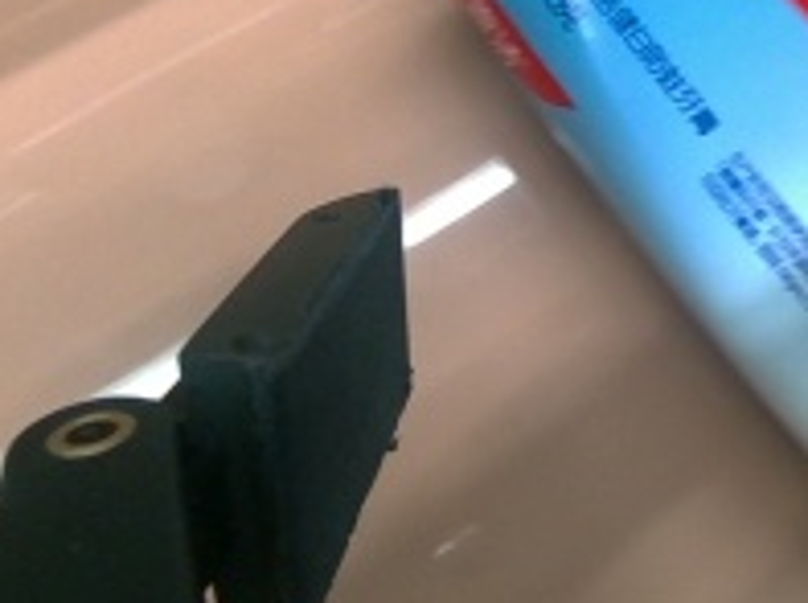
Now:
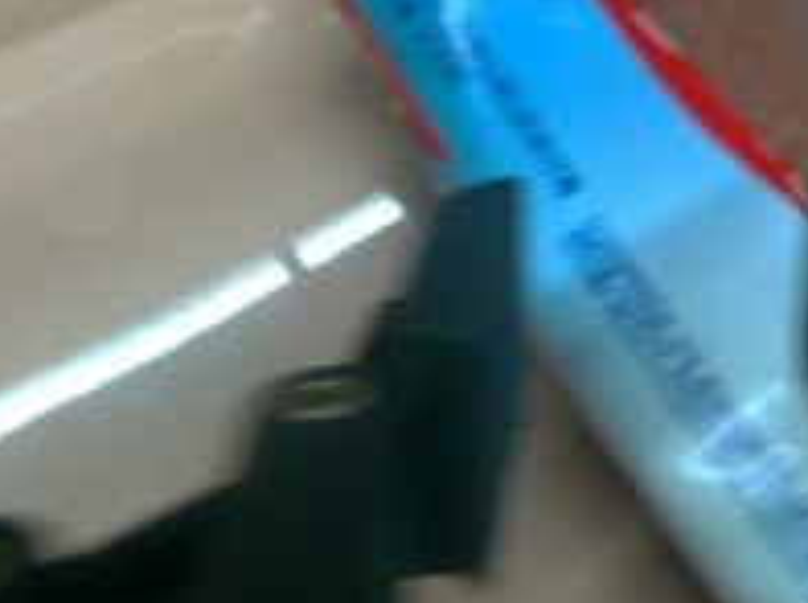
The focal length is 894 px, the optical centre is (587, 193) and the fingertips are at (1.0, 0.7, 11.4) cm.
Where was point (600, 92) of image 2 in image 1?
[729, 22]
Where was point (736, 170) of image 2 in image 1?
out of view
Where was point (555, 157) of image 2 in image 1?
[686, 94]
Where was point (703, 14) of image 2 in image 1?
out of view
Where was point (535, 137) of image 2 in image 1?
[666, 71]
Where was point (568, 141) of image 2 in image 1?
[696, 76]
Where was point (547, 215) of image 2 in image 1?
[683, 157]
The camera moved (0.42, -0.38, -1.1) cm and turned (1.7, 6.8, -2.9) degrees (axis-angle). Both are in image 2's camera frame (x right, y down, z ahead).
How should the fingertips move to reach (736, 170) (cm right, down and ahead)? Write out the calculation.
Same point in image 1: out of view, so can't triangulate
Depth by eye ≈ 12.6 cm
Right of the camera = (x - centre x) · depth / focal length = (736 - 587) · 12.6 / 894 = 2.1 cm
Down from the camera = (y - centre y) · depth / focal length = (170 - 193) · 12.6 / 894 = -0.3 cm
Offset = (right, down, depth) - fingertips = (2.1, -0.3, 12.6) - (1.0, 0.7, 11.4) = (1.1, -1.0, 1.2) cm
Is that point where the fingertips would close? no
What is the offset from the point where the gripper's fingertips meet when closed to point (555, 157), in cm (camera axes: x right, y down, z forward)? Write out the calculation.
Same point in image 1: (686, 94)
Lens distortion: small
Without the rotation = (686, 94) rotated by (-1.7, -6.8, 2.9) degrees = (584, 124)
Parallax in y = 124 - 157 = -33 px
Pixels from centre = 124 - 193 = -69 px
Depth = (focal length · move down - pixels from centre · move ahead) / parallax = (894 · (-0.38) - (-69) · (-1.1)) / (-33) = (-339.72 - 75.9) / (-33) = -415.62 / (-33) = 12.6 cm
Right of the camera = (x - centre x) · depth / focal length = (555 - 587) · 12.6 / 894 = -0.5 cm
Down from the camera = (y - centre y) · depth / focal length = (157 - 193) · 12.6 / 894 = -0.5 cm
Offset = (right, down, depth) - fingertips = (-0.5, -0.5, 12.6) - (1.0, 0.7, 11.4) = (-1.5, -1.2, 1.2) cm
Is that point where the fingertips would close? no
